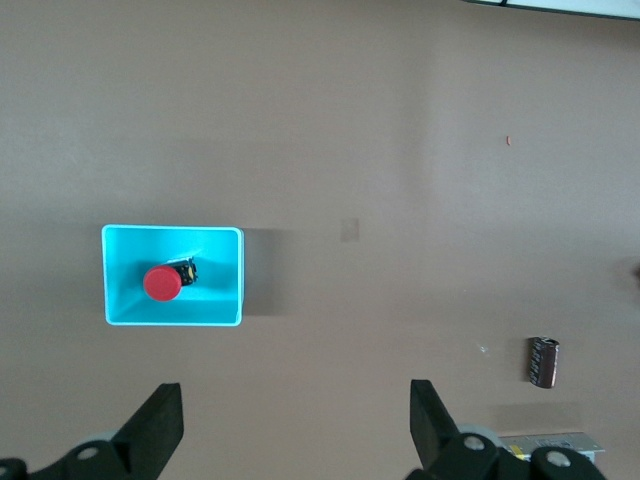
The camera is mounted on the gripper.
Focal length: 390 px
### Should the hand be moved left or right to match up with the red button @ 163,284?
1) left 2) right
1

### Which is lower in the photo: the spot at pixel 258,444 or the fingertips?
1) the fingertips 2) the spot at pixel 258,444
2

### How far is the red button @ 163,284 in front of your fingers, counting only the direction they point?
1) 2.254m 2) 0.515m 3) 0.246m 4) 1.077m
3

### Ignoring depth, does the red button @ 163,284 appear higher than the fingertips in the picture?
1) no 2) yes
2

